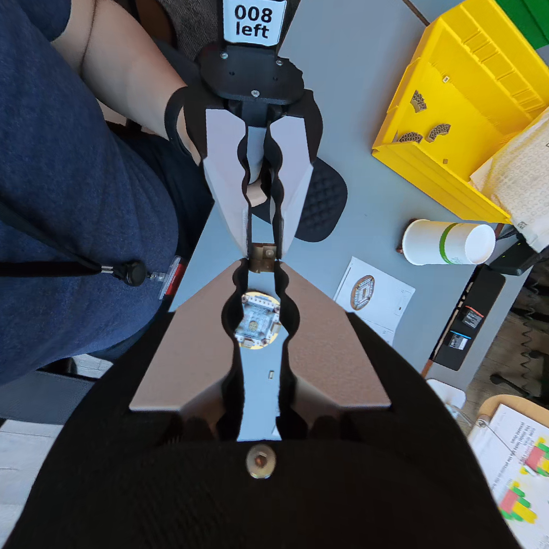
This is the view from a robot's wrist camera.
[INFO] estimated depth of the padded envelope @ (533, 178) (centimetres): 44.3
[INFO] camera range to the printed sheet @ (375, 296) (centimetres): 52.3
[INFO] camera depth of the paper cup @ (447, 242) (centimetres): 42.8
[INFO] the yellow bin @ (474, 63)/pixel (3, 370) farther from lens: yellow bin @ (474, 63)
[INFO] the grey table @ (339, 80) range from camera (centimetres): 42.8
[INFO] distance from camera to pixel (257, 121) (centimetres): 18.9
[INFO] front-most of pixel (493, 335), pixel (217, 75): pixel (217, 75)
